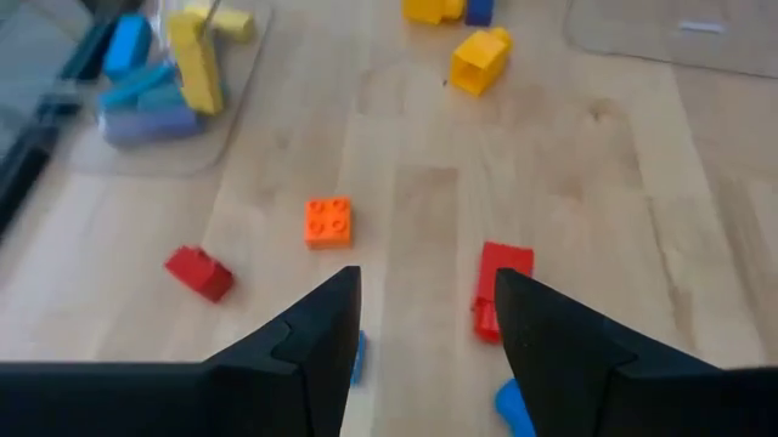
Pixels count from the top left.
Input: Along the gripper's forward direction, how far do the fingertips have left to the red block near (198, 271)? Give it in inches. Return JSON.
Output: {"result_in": 5.0}
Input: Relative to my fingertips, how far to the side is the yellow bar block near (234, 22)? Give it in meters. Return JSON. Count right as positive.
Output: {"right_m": -0.161}
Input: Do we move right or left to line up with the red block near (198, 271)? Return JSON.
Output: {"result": "left"}
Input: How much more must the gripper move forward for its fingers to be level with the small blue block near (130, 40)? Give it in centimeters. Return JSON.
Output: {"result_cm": 31.4}
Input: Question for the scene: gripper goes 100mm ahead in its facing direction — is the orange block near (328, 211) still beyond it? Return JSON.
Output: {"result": true}
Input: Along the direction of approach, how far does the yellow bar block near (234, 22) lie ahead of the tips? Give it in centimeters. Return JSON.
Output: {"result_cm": 31.6}
